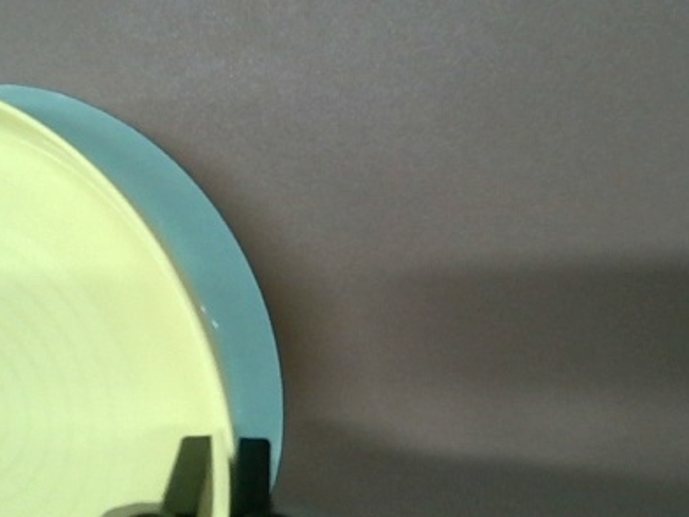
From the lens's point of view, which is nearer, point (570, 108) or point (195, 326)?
point (195, 326)

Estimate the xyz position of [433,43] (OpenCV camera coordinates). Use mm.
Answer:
(22, -54, 171)

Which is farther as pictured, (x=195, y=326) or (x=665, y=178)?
(x=665, y=178)

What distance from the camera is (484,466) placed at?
18.5cm

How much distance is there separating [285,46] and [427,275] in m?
0.071

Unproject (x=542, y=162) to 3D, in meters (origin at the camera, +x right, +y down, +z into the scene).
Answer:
(0.048, -0.023, 0.170)

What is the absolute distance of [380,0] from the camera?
172 millimetres

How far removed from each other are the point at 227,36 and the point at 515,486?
0.141 m

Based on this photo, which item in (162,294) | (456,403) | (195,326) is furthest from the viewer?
(456,403)

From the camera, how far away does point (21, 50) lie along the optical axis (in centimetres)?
19.2

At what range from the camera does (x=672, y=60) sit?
0.531 ft

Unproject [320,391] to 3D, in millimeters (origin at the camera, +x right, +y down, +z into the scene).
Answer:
(-7, 37, 190)

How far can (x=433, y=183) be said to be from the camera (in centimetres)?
17.6

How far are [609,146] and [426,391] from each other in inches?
2.99

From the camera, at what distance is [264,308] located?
18.7cm

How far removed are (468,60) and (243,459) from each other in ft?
0.356

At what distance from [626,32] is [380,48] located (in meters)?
0.057

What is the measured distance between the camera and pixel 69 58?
189 millimetres

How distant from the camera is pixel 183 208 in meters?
0.183

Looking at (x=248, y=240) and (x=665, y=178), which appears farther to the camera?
(x=248, y=240)

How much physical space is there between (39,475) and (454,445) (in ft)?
0.378

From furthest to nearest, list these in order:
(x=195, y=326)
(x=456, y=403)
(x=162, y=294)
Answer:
(x=456, y=403) > (x=162, y=294) > (x=195, y=326)

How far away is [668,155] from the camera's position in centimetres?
16.5
